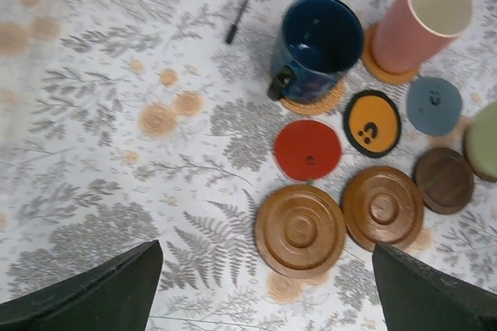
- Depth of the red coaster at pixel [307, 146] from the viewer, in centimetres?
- About 44.3 centimetres.
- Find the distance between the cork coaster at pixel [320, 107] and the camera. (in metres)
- About 0.451 metres.
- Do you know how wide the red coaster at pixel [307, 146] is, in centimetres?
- About 8.4 centimetres.
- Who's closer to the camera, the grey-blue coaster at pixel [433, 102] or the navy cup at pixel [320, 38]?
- The navy cup.
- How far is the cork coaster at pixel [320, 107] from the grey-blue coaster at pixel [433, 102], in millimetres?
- About 166 millimetres.
